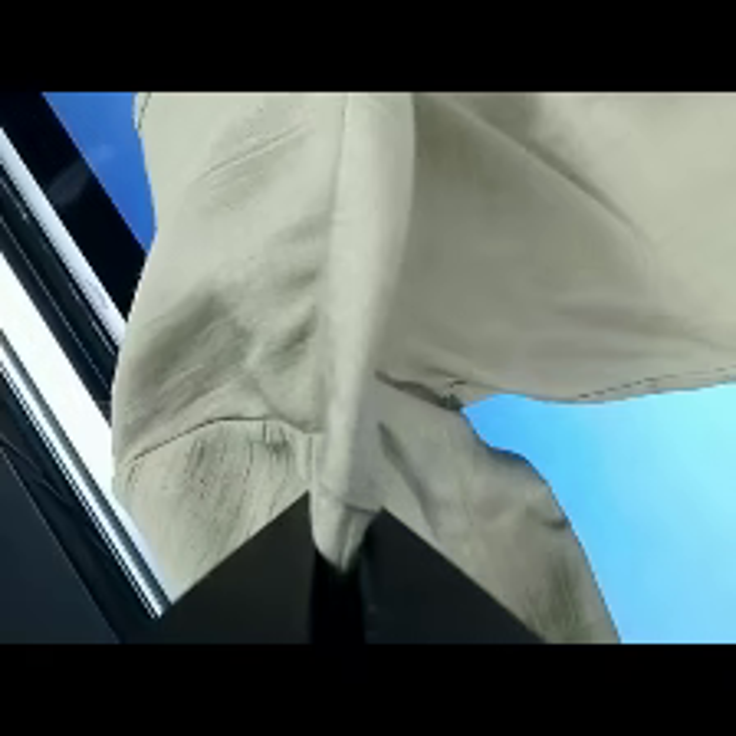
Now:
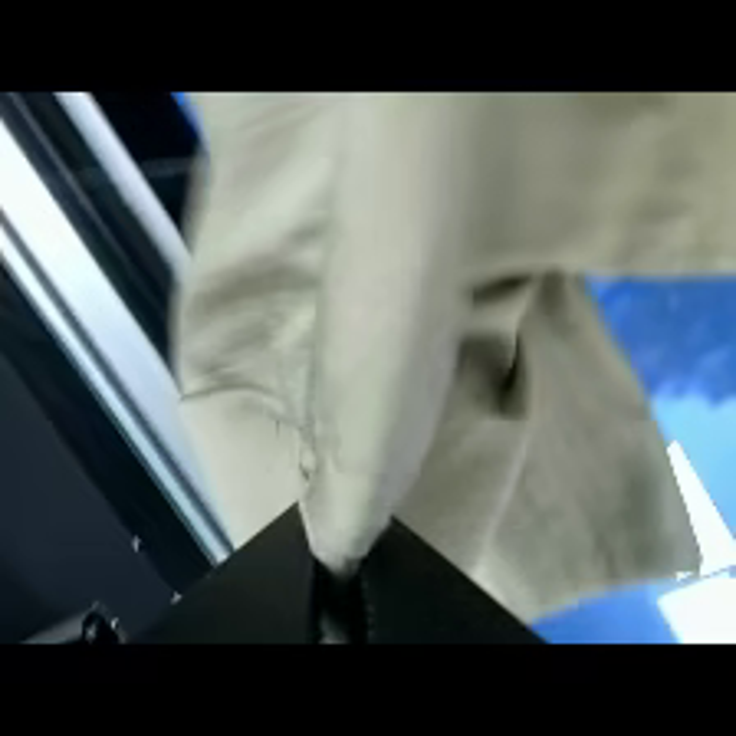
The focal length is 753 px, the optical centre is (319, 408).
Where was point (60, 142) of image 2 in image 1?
[87, 327]
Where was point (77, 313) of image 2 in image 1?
[88, 461]
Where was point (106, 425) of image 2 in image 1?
[106, 556]
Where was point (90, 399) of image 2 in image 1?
[93, 533]
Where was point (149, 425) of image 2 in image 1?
[143, 556]
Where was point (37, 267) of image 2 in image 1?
[59, 424]
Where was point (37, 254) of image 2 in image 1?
[60, 413]
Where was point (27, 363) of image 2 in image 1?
[43, 502]
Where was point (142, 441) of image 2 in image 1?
[137, 571]
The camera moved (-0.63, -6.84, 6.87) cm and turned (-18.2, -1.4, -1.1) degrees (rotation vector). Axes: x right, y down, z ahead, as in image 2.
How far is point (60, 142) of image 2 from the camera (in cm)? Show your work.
Same point in image 1: (87, 327)
Lens distortion: small
Corrected for the turn = (87, 327) rotated by (18.2, 1.4, 1.1) degrees = (91, 64)
Parallax in y = 64 - 142 = -78 px
Pixels from centre = 64 - 408 = -344 px
Depth = (focal length × move down - pixels from centre × move ahead) / parallax = (753 × (-6.84) - (-344) × 6.87) / (-78) = (-5150.52 - (-2363.28)) / (-78) = -2787.24 / (-78) = 35.7 cm
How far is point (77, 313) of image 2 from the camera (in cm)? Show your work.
Same point in image 1: (88, 461)
Lens distortion: small
Corrected for the turn = (88, 461) rotated by (18.2, 1.4, 1.1) degrees = (103, 214)
Parallax in y = 214 - 313 = -99 px
Pixels from centre = 214 - 408 = -194 px
Depth = (focal length × move down - pixels from centre × move ahead) / parallax = (753 × (-6.84) - (-194) × 6.87) / (-99) = (-5150.52 - (-1332.78)) / (-99) = -3817.74 / (-99) = 38.6 cm
